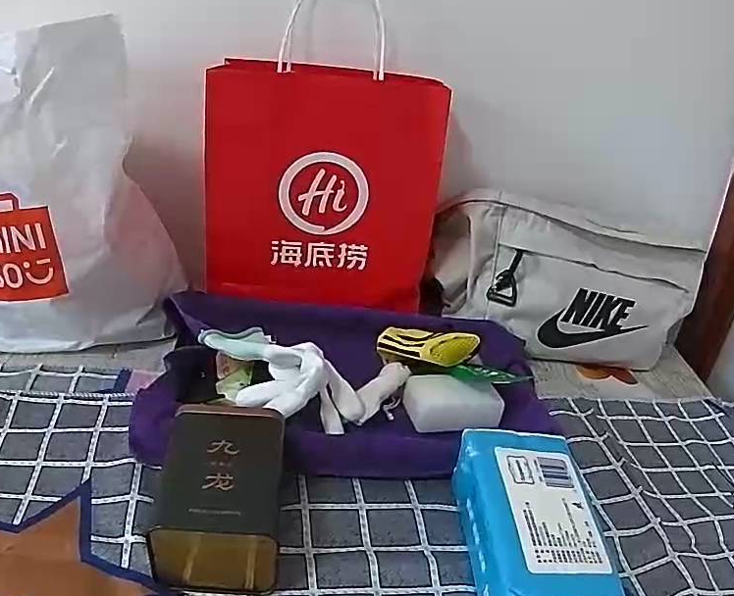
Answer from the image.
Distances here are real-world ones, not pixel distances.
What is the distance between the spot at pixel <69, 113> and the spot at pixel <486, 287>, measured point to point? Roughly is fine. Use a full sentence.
The actual distance between the spot at pixel <69, 113> and the spot at pixel <486, 287> is close to 45 cm.
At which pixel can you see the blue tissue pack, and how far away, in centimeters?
<538, 530>, 36 cm
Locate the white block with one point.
<454, 405>
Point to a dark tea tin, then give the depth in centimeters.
<219, 501>, 34 cm
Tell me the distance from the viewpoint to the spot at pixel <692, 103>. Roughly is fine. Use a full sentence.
The z-distance from the camera to the spot at pixel <692, 103> is 72 cm.
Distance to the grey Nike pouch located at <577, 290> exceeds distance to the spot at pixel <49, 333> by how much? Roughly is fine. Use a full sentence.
The depth gap between the spot at pixel <49, 333> and the farther grey Nike pouch located at <577, 290> is 12 cm.
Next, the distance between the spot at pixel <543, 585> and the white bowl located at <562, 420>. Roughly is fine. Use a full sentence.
I can't answer that: there isn't a white bowl in the photo.
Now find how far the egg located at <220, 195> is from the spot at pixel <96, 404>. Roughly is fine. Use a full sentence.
I don't see the egg anywhere in the frame.
